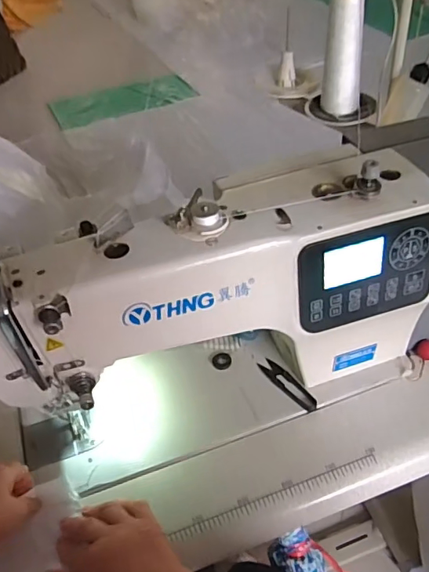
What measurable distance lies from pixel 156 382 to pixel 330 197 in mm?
317

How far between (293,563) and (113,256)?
0.500 metres

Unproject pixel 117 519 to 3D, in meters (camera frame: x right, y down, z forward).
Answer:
(-0.094, 0.225, 0.452)

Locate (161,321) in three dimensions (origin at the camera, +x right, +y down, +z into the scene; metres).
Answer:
(-0.047, 0.036, 0.465)

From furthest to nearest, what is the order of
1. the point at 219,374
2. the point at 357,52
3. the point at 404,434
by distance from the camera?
the point at 357,52 > the point at 219,374 > the point at 404,434

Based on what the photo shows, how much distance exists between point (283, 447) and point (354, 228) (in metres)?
0.246

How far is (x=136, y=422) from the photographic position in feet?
1.959

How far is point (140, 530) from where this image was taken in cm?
43.6

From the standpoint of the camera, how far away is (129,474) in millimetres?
538

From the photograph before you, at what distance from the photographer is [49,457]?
56.3 cm

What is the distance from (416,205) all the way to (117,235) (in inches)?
10.91

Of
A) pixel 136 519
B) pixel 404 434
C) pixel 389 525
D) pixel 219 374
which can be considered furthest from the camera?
pixel 389 525

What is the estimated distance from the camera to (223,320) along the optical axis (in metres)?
0.484

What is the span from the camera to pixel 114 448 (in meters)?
0.568

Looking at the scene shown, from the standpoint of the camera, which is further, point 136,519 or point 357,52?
point 357,52

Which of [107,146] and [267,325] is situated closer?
[267,325]

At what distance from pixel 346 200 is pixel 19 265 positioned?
0.971 feet

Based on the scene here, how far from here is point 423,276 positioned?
0.516 metres

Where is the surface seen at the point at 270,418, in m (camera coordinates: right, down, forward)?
(0.066, 0.158, 0.567)

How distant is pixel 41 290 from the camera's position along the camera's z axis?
427mm

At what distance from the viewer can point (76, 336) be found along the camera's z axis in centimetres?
44.7

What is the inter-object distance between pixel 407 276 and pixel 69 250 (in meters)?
0.328

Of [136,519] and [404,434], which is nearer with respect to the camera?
[136,519]
